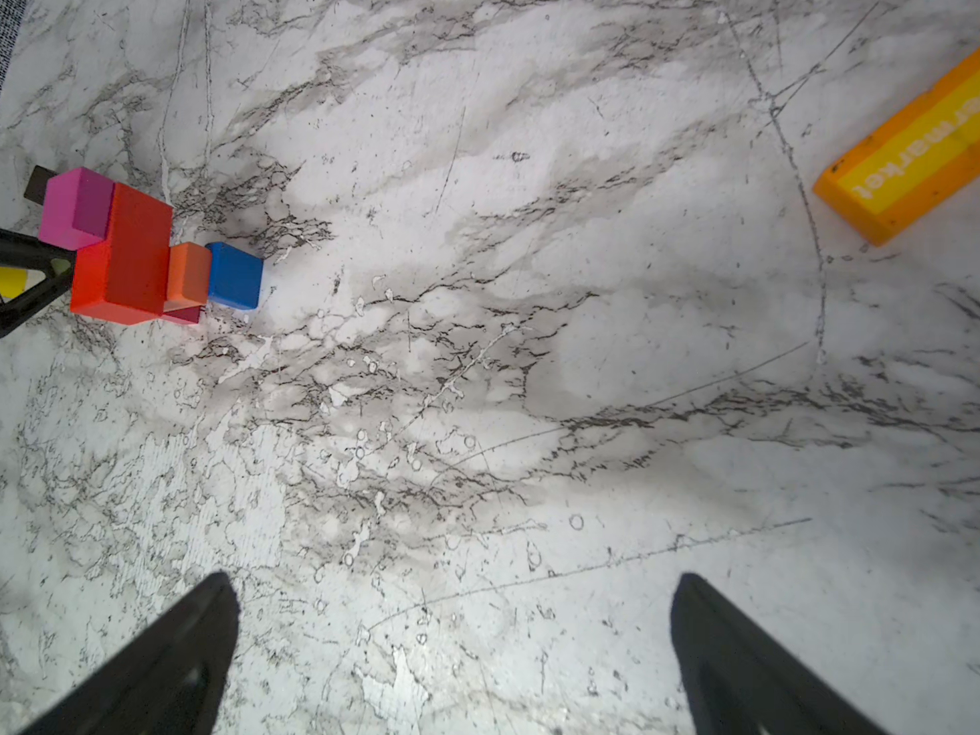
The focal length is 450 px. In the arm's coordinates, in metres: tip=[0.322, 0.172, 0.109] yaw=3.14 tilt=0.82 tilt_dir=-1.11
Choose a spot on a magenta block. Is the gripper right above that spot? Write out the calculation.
Magenta block: pixel (79, 191)
Going straight down, the gripper lands at: (554, 536)
Gap right in the image: about -0.193 m
Gap up in the image: about 0.144 m
Image right, in the arm's axes = (cos(yaw), sin(yaw)) = (cos(3.14), sin(3.14)) = (-1.000, 0.002)
Image up, in the arm's axes = (-sin(yaw), cos(yaw)) = (-0.002, -1.000)
Move = gap right * image right + gap up * image up = -0.193 * (-1.000, 0.002) + 0.144 * (-0.002, -1.000) = (0.193, -0.144) m
New position = tip + move = (0.322, 0.172) + (0.193, -0.144) = (0.515, 0.028) m
Distance to move = sqrt(0.193^2 + (-0.144)^2) = 0.241 m
Lined up (within 0.02 m)? 0.241 >= 0.02, so no
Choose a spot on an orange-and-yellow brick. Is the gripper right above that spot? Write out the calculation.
Orange-and-yellow brick: pixel (909, 175)
Going straight down, the gripper lands at: (554, 536)
Gap right in the image: about 0.121 m
Gap up in the image: about 0.106 m
Image right, in the arm's axes = (cos(yaw), sin(yaw)) = (cos(3.14), sin(3.14)) = (-1.000, 0.002)
Image up, in the arm's axes = (-sin(yaw), cos(yaw)) = (-0.002, -1.000)
Move = gap right * image right + gap up * image up = 0.121 * (-1.000, 0.002) + 0.106 * (-0.002, -1.000) = (-0.121, -0.106) m
New position = tip + move = (0.322, 0.172) + (-0.121, -0.106) = (0.201, 0.066) m
Distance to move = sqrt((-0.121)^2 + (-0.106)^2) = 0.161 m
Lined up (within 0.02 m)? 0.161 >= 0.02, so no
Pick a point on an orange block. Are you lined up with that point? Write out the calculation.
Orange block: pixel (190, 258)
Going straight down, the gripper lands at: (554, 536)
Gap right in the image: about -0.177 m
Gap up in the image: about 0.128 m
Image right, in the arm's axes = (cos(yaw), sin(yaw)) = (cos(3.14), sin(3.14)) = (-1.000, 0.002)
Image up, in the arm's axes = (-sin(yaw), cos(yaw)) = (-0.002, -1.000)
Move = gap right * image right + gap up * image up = -0.177 * (-1.000, 0.002) + 0.128 * (-0.002, -1.000) = (0.177, -0.128) m
New position = tip + move = (0.322, 0.172) + (0.177, -0.128) = (0.499, 0.044) m
Distance to move = sqrt(0.177^2 + (-0.128)^2) = 0.218 m
Lined up (within 0.02 m)? 0.218 >= 0.02, so no
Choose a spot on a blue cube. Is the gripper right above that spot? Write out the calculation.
Blue cube: pixel (235, 267)
Going straight down, the gripper lands at: (554, 536)
Gap right in the image: about -0.173 m
Gap up in the image: about 0.132 m
Image right, in the arm's axes = (cos(yaw), sin(yaw)) = (cos(3.14), sin(3.14)) = (-1.000, 0.002)
Image up, in the arm's axes = (-sin(yaw), cos(yaw)) = (-0.002, -1.000)
Move = gap right * image right + gap up * image up = -0.173 * (-1.000, 0.002) + 0.132 * (-0.002, -1.000) = (0.173, -0.132) m
New position = tip + move = (0.322, 0.172) + (0.173, -0.132) = (0.495, 0.040) m
Distance to move = sqrt(0.173^2 + (-0.132)^2) = 0.218 m
Lined up (within 0.02 m)? 0.218 >= 0.02, so no
